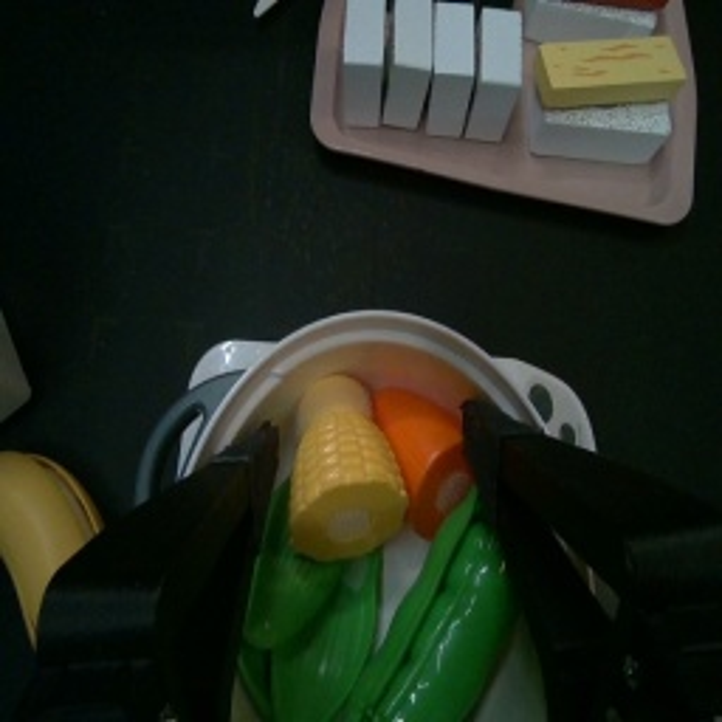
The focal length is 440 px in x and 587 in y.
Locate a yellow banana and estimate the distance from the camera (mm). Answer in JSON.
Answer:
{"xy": [35, 525], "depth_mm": 176}

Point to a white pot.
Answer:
(255, 373)

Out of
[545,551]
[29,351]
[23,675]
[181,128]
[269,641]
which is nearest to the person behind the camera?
[545,551]

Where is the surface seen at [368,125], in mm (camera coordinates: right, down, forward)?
(9, -107, 261)

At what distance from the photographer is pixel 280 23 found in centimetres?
28.4

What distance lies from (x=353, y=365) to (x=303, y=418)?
0.073ft

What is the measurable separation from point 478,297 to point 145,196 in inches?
7.57

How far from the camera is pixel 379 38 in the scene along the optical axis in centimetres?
23.6

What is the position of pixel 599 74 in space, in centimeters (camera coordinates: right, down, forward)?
(13.5, -11.9, 23.9)

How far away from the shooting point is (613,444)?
0.22m

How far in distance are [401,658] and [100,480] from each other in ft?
0.51

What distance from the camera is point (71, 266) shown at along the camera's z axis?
0.778 feet

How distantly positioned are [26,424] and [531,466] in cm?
23.3

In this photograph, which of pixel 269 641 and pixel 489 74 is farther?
pixel 489 74

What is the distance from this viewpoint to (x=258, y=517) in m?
0.13

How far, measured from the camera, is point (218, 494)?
99mm

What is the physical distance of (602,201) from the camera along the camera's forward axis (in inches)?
9.72

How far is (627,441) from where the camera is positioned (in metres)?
0.22

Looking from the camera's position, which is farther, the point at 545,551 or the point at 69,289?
the point at 69,289
